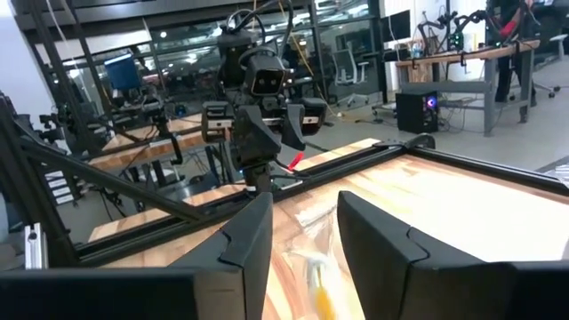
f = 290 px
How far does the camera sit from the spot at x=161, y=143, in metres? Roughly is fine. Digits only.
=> 1.44
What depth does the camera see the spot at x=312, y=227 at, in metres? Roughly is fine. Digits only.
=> 0.48
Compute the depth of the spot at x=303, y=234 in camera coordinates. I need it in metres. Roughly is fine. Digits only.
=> 0.47
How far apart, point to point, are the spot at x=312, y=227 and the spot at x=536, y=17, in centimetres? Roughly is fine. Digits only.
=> 411
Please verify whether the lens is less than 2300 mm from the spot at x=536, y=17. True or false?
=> false
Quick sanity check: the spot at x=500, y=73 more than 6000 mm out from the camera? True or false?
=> false
